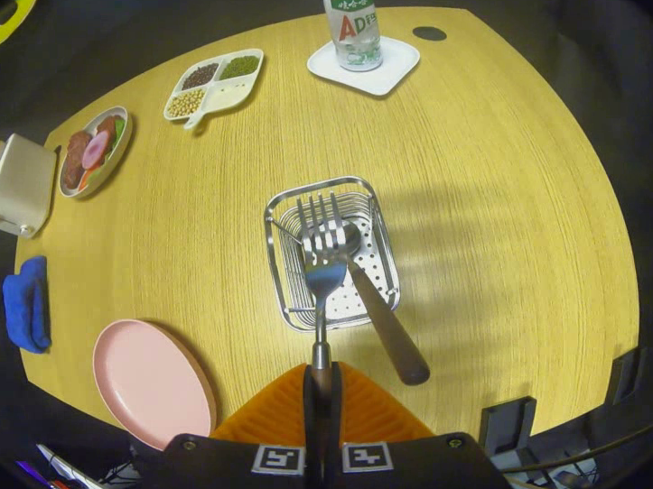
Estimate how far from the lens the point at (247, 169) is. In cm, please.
About 31.4 centimeters.

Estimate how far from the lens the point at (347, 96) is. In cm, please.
About 31.2 centimeters.

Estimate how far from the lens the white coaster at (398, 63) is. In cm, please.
About 30.3 centimeters.

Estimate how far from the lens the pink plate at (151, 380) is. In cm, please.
About 26.9 centimeters.

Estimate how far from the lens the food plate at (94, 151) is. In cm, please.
About 35.9 centimeters.

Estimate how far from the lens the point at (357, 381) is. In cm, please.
About 11.8 centimeters.

